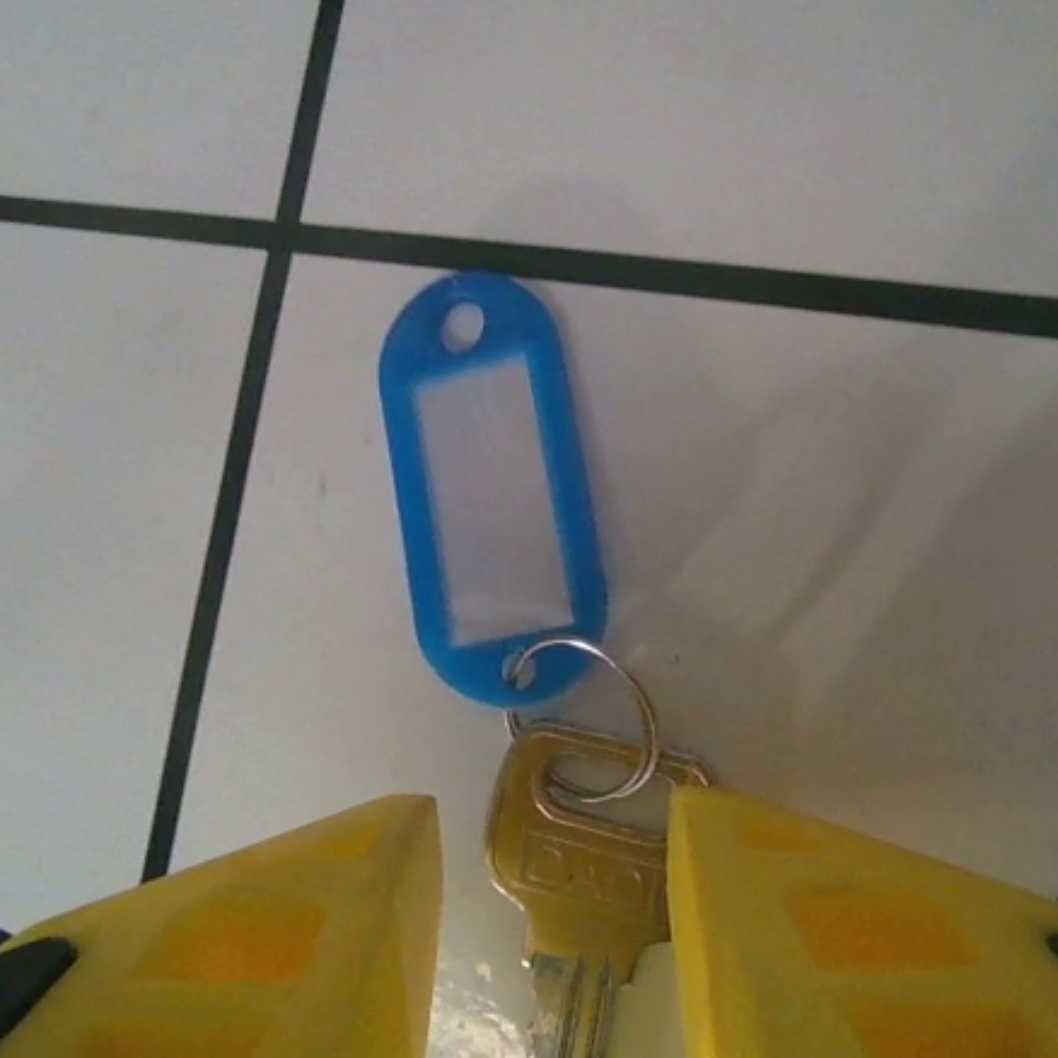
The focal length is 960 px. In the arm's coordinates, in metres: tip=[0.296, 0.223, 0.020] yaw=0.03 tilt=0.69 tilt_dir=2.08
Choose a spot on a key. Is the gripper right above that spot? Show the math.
Key: at (585, 875)
Where the gripper would land: (583, 823)
Gap right in the image ≈ 0.000 m
Gap up in the image ≈ -0.005 m
Image right, in the arm's axes = (cos(yaw), sin(yaw)) = (cos(0.03), sin(0.03)) = (1.000, 0.030)
Image up, in the arm's axes = (-sin(yaw), cos(yaw)) = (-0.030, 1.000)
Move = gap right × image right + gap up × image up = 0.000 × (1.000, 0.030) + (-0.005) × (-0.030, 1.000) = (0.000, -0.005) m
New position = tip + move = (0.296, 0.223) + (0.000, -0.005) = (0.296, 0.218) m
Distance to move = √(0.000² + (-0.005)²) = 0.005 m
Lined up (within 0.02 m)? 0.005 < 0.02, so yes
